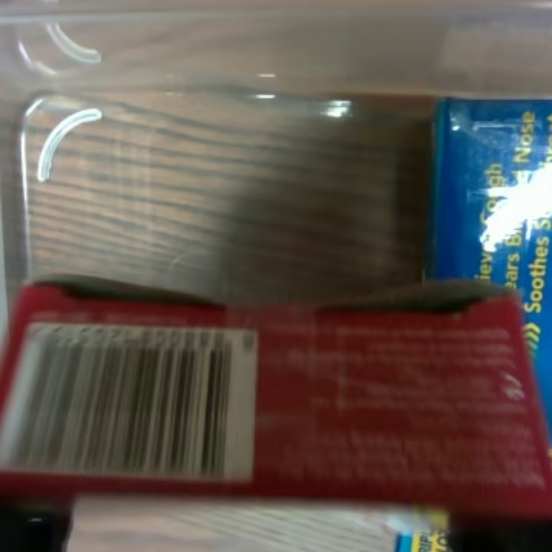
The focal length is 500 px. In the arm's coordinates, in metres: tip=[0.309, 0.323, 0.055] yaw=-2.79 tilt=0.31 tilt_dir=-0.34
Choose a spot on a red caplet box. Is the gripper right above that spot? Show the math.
Red caplet box: pixel (301, 404)
Going straight down, the gripper lands at: (300, 340)
Error right in the image ≈ 0.014 m
Error up in the image ≈ 0.026 m (measured in the arm's xy plane; from this camera angle, the point appears below the landing spot)
Image right, in the arm's axes = (cos(yaw), sin(yaw)) = (cos(-2.79), sin(-2.79)) = (-0.939, -0.344)
Image up, in the arm's axes = (-sin(yaw), cos(yaw)) = (0.344, -0.939)
Move = error right × image right + error up × image up = 0.014 × (-0.939, -0.344) + 0.026 × (0.344, -0.939) = (-0.004, -0.029) m
Goal = tip + move = (0.309, 0.323) + (-0.004, -0.029) = (0.305, 0.294) m
Length of the move = √((-0.004)² + (-0.029)²) = 0.029 m
Lined up (within 0.02 m)? 0.029 ≥ 0.02, so no
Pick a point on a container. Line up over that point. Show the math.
Container: pixel (201, 155)
Going straight down, the gripper lands at: (300, 340)
Error right in the image ≈ -0.032 m
Error up in the image ≈ 0.056 m
Image right, in the arm's axes = (cos(yaw), sin(yaw)) = (cos(-2.79), sin(-2.79)) = (-0.939, -0.344)
Image up, in the arm's axes = (-sin(yaw), cos(yaw)) = (0.344, -0.939)
Move = error right × image right + error up × image up = -0.032 × (-0.939, -0.344) + 0.056 × (0.344, -0.939) = (0.049, -0.042) m
Goal = tip + move = (0.309, 0.323) + (0.049, -0.042) = (0.358, 0.281) m
Length of the move = √(0.049² + (-0.042)²) = 0.065 m
Lined up to begin with (within 0.02 m)? 0.065 ≥ 0.02, so no
